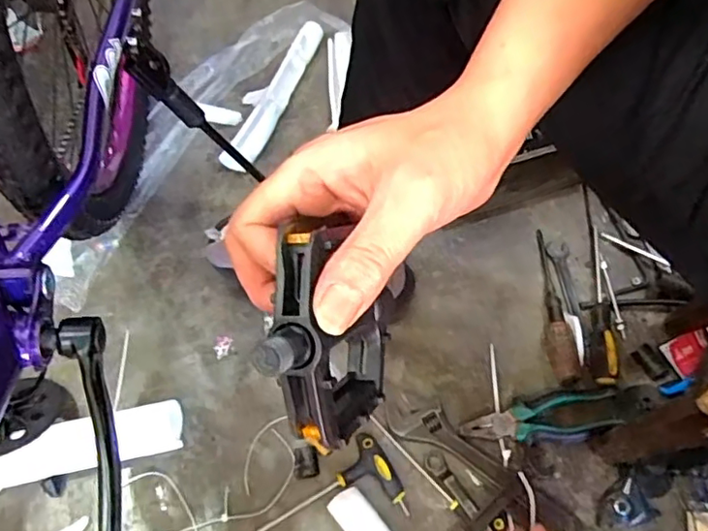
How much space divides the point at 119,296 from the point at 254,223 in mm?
593

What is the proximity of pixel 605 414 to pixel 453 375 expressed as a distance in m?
0.181

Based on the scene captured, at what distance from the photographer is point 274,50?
955 millimetres

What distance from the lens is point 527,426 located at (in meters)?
0.678

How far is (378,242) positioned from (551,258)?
2.051 ft

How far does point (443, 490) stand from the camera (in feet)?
2.162

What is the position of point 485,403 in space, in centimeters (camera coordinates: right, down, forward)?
(15.9, 16.7, 70.4)

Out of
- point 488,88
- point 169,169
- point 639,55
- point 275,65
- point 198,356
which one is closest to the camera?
point 488,88

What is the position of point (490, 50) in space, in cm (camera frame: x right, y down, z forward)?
(6.6, -10.3, 27.9)

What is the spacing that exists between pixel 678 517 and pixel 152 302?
67.6 centimetres

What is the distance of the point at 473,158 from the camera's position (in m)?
0.248

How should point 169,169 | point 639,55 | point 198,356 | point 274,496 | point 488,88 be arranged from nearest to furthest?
point 488,88 < point 639,55 < point 274,496 < point 198,356 < point 169,169

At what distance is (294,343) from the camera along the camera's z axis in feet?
0.716

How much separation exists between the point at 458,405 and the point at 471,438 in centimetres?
4.1

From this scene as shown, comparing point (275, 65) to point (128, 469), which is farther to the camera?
point (275, 65)

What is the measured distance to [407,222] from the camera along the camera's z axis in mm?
225

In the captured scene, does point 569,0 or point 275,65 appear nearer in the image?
point 569,0

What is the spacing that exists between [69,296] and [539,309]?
623mm

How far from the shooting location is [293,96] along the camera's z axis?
2.978ft

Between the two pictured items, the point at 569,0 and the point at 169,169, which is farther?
the point at 169,169

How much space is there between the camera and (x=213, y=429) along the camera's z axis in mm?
698

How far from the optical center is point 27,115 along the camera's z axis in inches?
16.34

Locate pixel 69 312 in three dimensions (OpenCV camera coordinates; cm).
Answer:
(-37.8, 6.2, 76.1)
